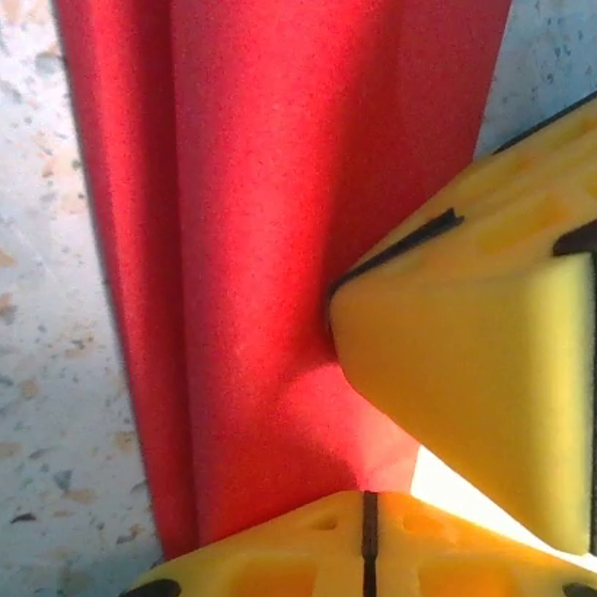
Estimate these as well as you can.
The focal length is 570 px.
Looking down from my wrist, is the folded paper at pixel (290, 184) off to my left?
Yes.

